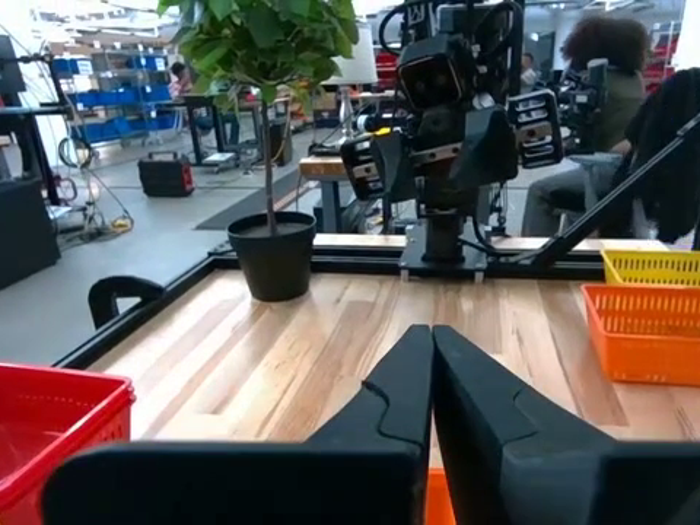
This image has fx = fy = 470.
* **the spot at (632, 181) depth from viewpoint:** 23 inches.
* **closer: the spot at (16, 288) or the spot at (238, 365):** The spot at (238, 365).
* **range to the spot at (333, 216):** 77 inches.
